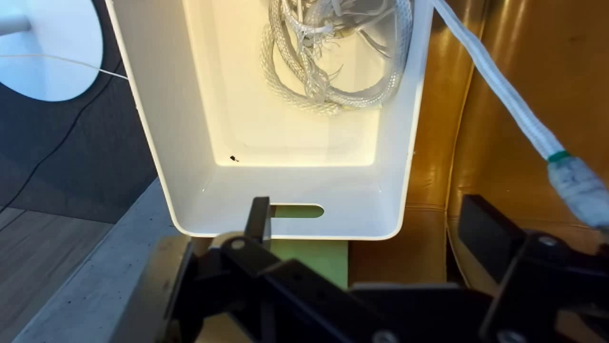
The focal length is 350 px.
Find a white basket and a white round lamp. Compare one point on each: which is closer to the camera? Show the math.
White basket: pixel (330, 162), depth ~ 55.3 cm
White round lamp: pixel (47, 26), depth ~ 120.2 cm
Compare the depths: 55.3 < 120.2
Closer: white basket
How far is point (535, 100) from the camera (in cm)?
46.9
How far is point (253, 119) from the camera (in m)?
0.53
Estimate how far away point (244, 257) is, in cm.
10.8
